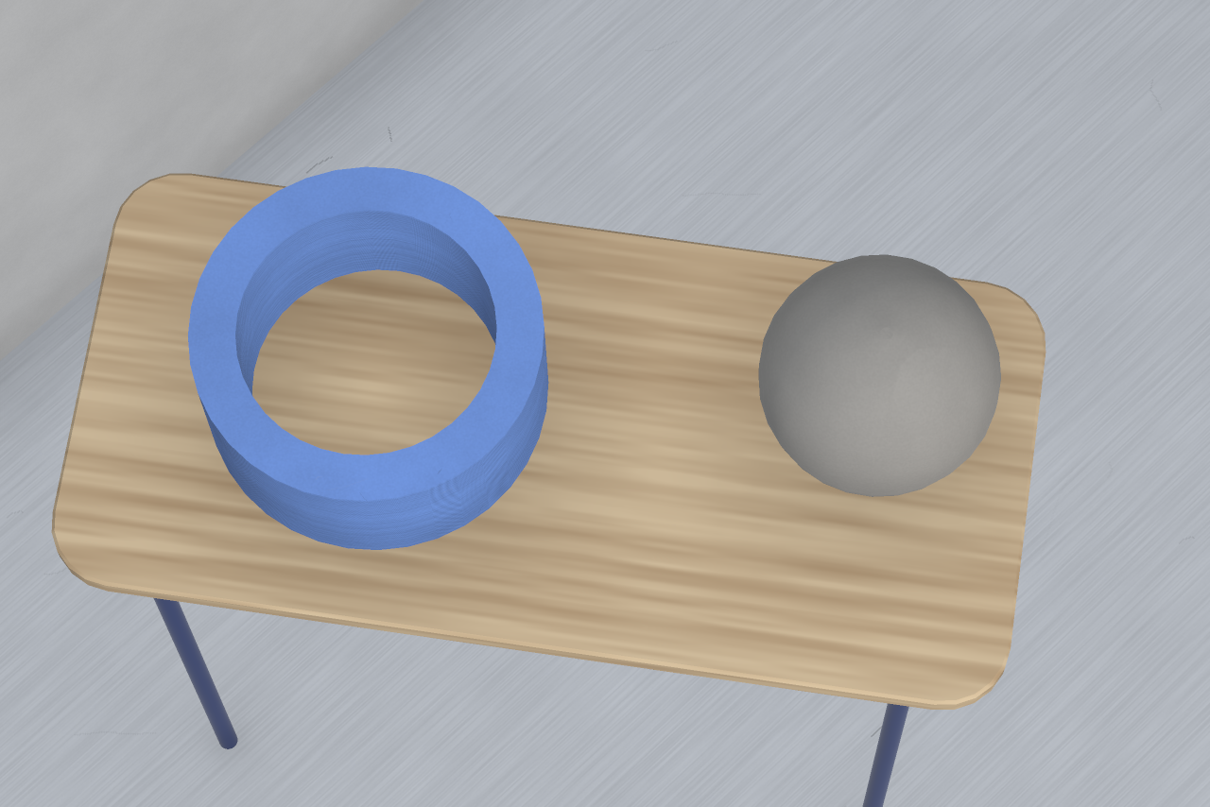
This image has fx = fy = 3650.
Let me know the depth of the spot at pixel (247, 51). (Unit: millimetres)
1322
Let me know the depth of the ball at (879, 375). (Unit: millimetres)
1032
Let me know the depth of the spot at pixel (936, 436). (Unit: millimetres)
1040
